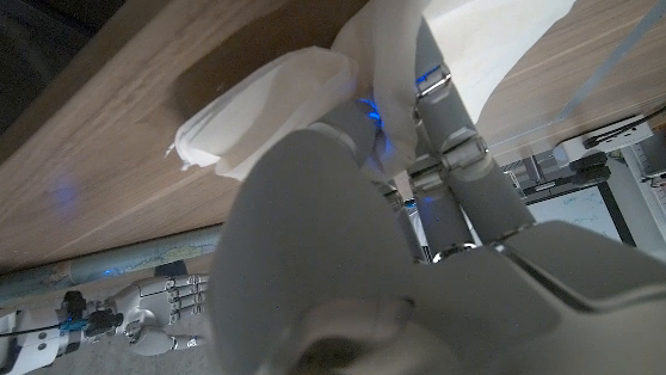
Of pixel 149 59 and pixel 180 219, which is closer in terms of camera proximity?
pixel 149 59

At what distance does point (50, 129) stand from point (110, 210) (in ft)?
0.53

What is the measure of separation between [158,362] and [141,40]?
1155mm

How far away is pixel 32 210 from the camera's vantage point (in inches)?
9.71

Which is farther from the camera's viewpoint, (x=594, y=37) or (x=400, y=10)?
(x=594, y=37)

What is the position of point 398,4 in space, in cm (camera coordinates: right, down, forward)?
(2.8, -7.3, 11.6)

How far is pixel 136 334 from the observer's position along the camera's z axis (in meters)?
0.45

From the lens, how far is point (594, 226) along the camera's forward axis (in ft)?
5.54

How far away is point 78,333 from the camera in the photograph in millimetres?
378

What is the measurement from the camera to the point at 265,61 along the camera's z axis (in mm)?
150

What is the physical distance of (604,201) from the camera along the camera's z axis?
1684 mm

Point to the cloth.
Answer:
(301,88)

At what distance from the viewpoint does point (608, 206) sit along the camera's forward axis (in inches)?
65.79

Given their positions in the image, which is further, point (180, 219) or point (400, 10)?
point (180, 219)

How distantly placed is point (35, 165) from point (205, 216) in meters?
0.22

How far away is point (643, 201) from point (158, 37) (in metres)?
2.63

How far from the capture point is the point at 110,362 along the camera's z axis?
0.82 meters

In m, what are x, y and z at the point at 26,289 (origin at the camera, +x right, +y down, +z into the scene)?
(-0.457, 0.140, 0.399)
